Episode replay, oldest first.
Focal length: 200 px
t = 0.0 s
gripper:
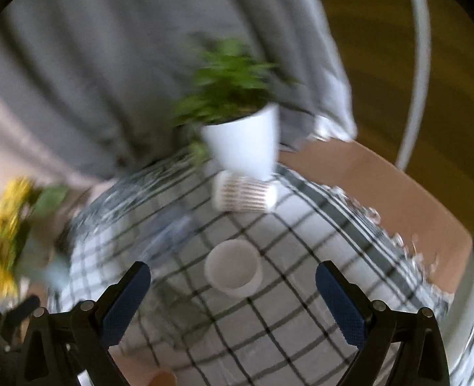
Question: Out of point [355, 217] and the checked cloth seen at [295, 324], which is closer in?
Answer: the checked cloth seen at [295, 324]

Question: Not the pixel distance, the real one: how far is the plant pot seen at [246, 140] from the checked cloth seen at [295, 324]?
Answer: Straight line: 27.5 cm.

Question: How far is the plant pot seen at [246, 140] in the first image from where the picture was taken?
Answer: I'd estimate 30.8 cm.

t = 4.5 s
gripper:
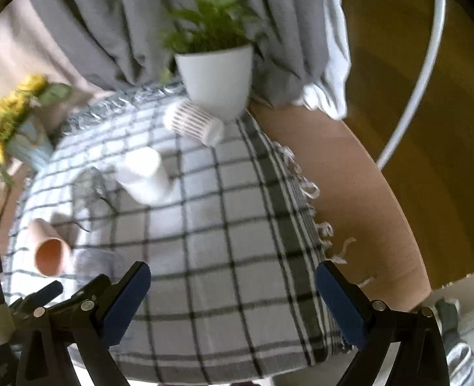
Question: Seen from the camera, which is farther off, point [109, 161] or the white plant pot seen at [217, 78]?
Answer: Point [109, 161].

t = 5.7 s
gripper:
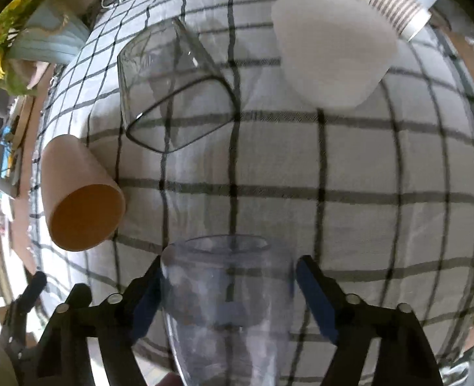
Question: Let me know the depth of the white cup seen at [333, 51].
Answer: About 6.2 cm.

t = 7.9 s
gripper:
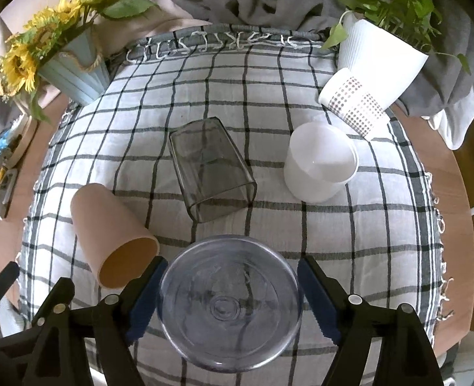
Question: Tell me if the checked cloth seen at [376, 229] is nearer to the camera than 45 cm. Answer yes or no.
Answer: Yes.

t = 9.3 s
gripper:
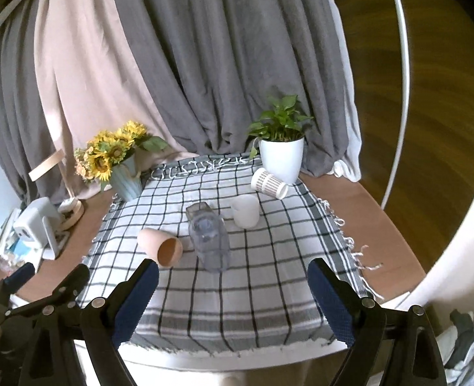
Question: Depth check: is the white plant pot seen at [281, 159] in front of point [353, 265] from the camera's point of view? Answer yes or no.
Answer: No.

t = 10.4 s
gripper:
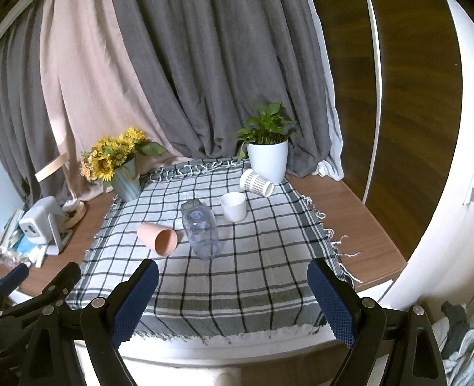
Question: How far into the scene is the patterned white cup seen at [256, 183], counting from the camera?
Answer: Approximately 62.5 cm.

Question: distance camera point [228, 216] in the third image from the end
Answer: Roughly 21.2 cm from the viewpoint.

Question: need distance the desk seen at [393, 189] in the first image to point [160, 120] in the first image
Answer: I get 49.5 cm.

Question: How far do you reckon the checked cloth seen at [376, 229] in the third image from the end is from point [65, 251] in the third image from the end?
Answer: approx 41.6 cm

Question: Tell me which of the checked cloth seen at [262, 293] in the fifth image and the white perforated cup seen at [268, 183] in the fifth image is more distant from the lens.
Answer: Farther: the white perforated cup

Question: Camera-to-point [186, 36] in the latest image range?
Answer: Roughly 56.0 cm.

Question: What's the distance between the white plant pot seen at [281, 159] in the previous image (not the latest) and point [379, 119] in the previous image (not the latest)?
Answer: I get 32.1 cm.

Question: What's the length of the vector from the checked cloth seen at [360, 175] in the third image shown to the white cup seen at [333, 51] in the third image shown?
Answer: roughly 8.1 cm

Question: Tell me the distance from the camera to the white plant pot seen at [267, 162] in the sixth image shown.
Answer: 63.7 cm.

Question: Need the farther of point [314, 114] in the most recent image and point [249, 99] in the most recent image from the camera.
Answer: Point [249, 99] in the most recent image, it's more distant.

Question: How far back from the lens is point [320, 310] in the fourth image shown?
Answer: 7.4 cm or so.

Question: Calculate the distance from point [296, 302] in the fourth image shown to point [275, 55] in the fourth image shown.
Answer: I get 41.1 cm.

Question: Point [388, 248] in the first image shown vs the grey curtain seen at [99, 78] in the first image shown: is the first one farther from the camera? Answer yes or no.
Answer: No.

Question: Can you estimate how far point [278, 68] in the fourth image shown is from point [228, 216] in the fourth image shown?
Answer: The distance is about 28.3 cm.

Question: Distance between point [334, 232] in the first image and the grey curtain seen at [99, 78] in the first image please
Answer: Approximately 51.3 cm.

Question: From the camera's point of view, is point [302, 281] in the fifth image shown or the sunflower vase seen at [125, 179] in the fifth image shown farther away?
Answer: It's the sunflower vase seen at [125, 179] in the fifth image shown.

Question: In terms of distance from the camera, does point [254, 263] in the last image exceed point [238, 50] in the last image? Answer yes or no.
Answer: No.

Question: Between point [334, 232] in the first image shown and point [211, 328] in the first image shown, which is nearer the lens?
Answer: Point [211, 328] in the first image shown is the nearer one.

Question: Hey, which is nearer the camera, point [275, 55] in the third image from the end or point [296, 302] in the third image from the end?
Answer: Should be point [296, 302] in the third image from the end.

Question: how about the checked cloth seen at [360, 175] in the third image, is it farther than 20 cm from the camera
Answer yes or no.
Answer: No.

